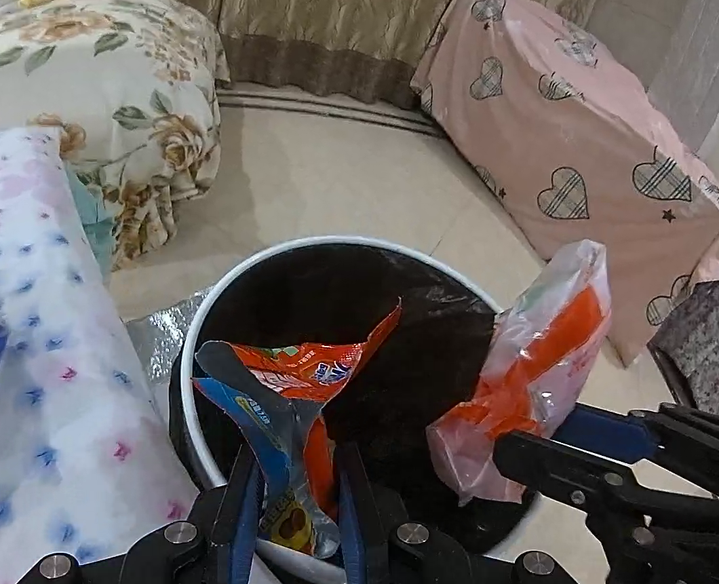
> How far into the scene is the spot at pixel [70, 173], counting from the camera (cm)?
Roughly 33.5 centimetres from the viewpoint.
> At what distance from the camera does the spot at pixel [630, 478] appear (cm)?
Roughly 10.3 centimetres.
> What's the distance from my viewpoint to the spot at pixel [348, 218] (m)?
The spot at pixel [348, 218] sits about 1.147 metres away.
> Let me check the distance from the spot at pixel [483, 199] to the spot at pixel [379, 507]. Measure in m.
About 1.576 metres apart.
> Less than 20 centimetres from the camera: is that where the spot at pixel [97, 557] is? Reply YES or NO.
YES.
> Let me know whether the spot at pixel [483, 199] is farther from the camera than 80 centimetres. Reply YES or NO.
YES.
